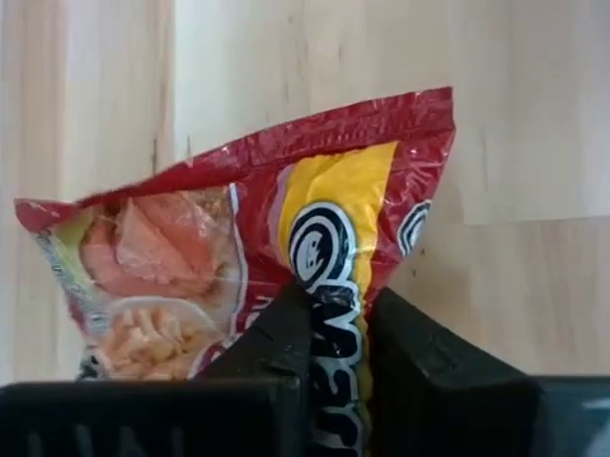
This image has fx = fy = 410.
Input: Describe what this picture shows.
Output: A dark gripper is at a shiny red food packet with a yellow stripe and pictures of food, over a light wooden surface.
Input: Which is closest to the camera between pixel [503, 352] and pixel [209, 95]?
Output: I'd say pixel [503, 352].
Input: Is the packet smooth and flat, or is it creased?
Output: The packet is creased, bunching up near the gripper.
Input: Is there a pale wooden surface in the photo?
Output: Yes, a pale wooden surface fills the background.
